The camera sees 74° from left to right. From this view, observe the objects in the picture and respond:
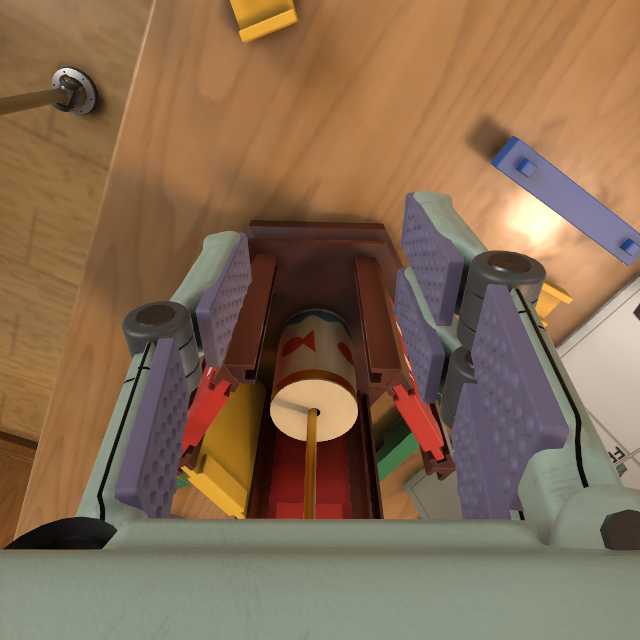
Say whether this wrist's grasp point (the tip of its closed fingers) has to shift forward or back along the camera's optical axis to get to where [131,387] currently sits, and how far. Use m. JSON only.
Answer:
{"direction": "back", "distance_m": 0.047}

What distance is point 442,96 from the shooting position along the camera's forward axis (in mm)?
268

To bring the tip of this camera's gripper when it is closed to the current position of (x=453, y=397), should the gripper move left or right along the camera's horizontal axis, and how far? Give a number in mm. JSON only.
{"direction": "right", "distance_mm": 32}

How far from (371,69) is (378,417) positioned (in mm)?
305

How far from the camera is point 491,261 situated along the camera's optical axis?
0.088 m

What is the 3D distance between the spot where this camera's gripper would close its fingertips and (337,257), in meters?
0.172

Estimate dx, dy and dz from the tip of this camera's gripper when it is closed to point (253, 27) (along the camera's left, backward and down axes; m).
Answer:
(0.037, -0.100, -0.147)

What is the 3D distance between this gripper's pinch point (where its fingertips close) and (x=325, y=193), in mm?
190

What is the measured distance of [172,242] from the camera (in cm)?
32.5

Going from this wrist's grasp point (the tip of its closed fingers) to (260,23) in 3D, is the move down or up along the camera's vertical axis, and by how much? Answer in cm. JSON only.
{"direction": "up", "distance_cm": 14.8}

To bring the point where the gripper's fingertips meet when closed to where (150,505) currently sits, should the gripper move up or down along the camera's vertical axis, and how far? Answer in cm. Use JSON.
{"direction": "down", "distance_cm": 4.0}

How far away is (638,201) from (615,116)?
0.221 ft

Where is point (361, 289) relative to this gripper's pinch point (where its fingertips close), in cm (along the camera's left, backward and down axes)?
(-2.4, -12.9, -0.7)

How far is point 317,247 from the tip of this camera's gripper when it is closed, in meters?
0.169

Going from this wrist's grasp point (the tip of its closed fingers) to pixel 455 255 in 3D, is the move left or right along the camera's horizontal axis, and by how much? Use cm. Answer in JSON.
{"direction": "right", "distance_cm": 2.9}

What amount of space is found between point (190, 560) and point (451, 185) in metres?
0.305

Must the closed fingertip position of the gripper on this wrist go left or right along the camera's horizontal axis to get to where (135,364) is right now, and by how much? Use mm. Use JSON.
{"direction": "left", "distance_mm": 40}

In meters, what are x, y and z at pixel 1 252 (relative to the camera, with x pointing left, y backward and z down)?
(0.905, -1.207, -0.192)

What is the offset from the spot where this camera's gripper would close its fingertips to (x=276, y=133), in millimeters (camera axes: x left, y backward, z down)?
(30, -151, -112)

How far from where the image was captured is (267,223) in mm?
310
